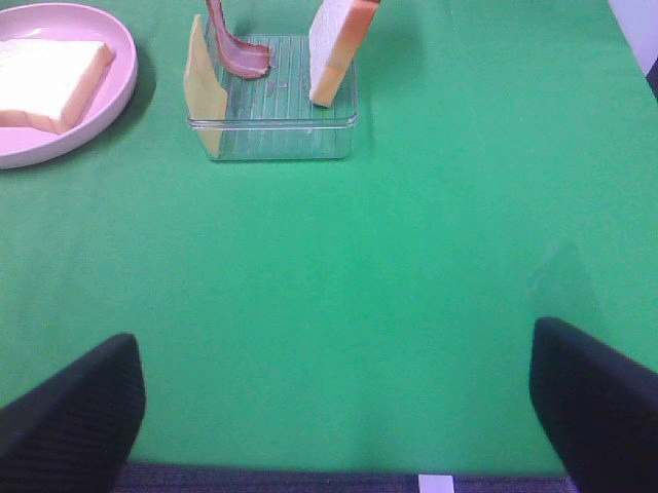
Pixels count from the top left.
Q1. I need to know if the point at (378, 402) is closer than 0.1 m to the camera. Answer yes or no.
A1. no

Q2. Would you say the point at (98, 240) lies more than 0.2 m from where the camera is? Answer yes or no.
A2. yes

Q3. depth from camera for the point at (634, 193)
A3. The point at (634, 193) lies at roughly 0.410 m from the camera.

